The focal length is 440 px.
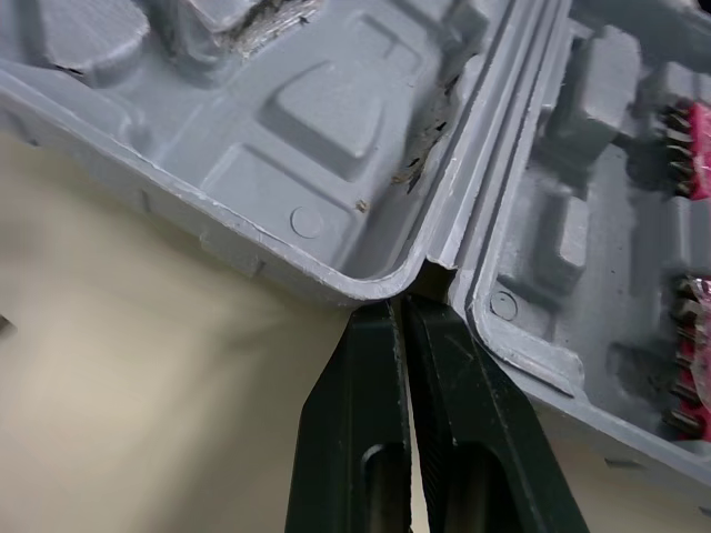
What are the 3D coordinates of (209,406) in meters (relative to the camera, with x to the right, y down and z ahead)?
(-0.032, 0.030, 0.093)

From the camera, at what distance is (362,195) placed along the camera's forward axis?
0.112 meters

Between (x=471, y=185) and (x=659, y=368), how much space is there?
70 millimetres

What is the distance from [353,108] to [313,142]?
17 mm

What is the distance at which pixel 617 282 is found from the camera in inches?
5.02

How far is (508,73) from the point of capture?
0.125 metres

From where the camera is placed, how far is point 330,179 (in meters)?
0.110

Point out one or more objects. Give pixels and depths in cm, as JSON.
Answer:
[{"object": "hinge notch", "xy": [428, 279], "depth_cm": 8.8}]

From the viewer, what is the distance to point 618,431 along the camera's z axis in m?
0.081

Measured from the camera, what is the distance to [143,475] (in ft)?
0.278

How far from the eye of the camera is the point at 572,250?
117 mm

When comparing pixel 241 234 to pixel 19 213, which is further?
pixel 19 213

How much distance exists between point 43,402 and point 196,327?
0.032m

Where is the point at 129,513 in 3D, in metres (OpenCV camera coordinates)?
(-0.043, 0.046, 0.081)

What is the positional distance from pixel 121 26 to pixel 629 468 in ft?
0.446

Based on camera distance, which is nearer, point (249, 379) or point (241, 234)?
point (241, 234)

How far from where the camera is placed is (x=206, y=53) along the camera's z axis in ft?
0.340
